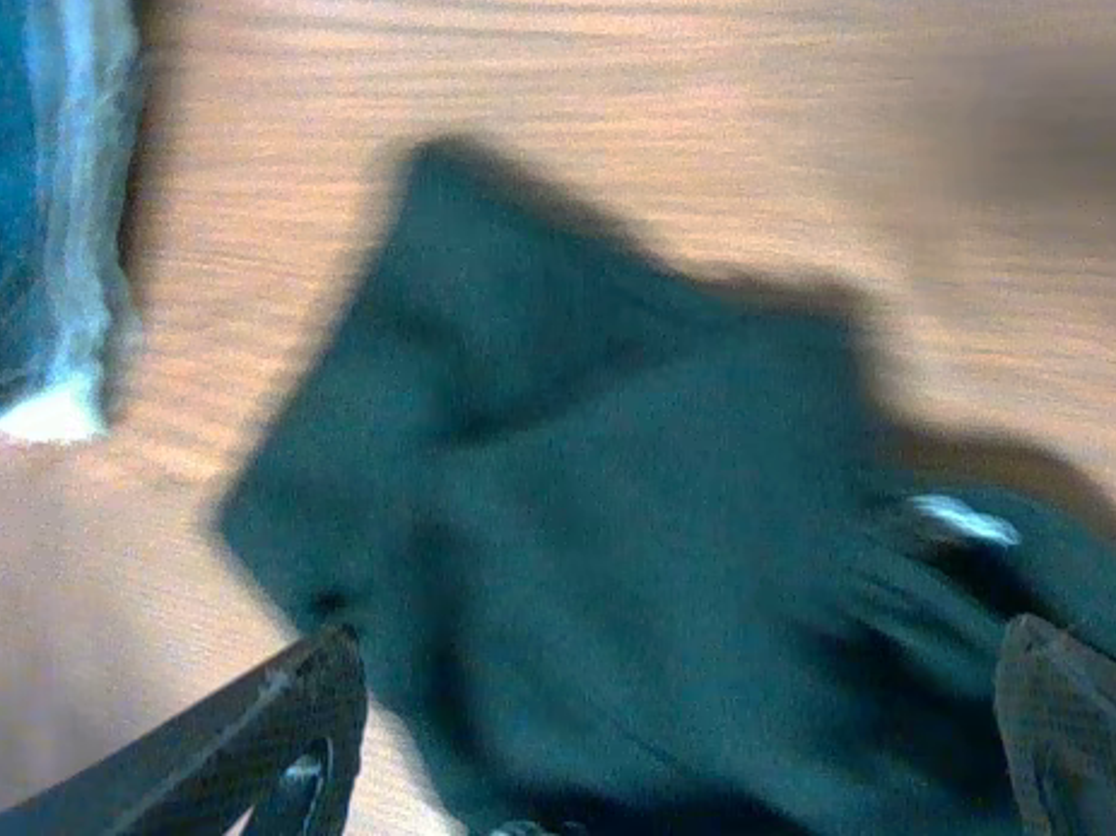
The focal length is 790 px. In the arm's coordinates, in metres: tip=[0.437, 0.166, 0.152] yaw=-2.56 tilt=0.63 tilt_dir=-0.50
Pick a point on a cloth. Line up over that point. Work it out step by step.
Cloth: at (678, 608)
Where the gripper would land: (839, 568)
Offset right in the picture ≈ -0.051 m
Offset up in the picture ≈ -0.014 m
Picture right, in the arm's axes = (cos(yaw), sin(yaw)) = (cos(-2.56), sin(-2.56)) = (-0.836, -0.549)
Picture up, in the arm's axes = (-sin(yaw), cos(yaw)) = (0.549, -0.836)
Move = offset right * picture right + offset up * picture up = -0.051 * (-0.836, -0.549) + (-0.014) * (0.549, -0.836) = (0.035, 0.040) m
New position = tip + move = (0.437, 0.166) + (0.035, 0.040) = (0.472, 0.206) m
Length of the move = sqrt(0.035^2 + 0.040^2) = 0.053 m
Lined up before moving (within 0.02 m)? 0.053 >= 0.02, so no
